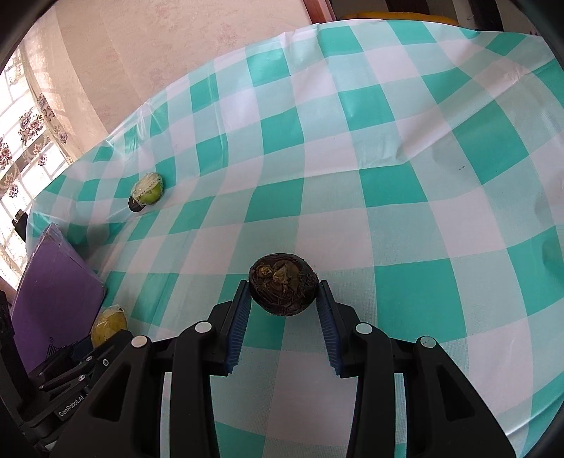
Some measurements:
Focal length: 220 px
Prompt: please estimate depth for the dark brown wrinkled fruit at 282,282
Tell me briefly.
Response: Roughly 4.2 inches.

Prompt: Looking at the picture, what's the actual width of the dark brown wrinkled fruit at 282,282? Tell me briefly.
Response: Roughly 1.5 inches.

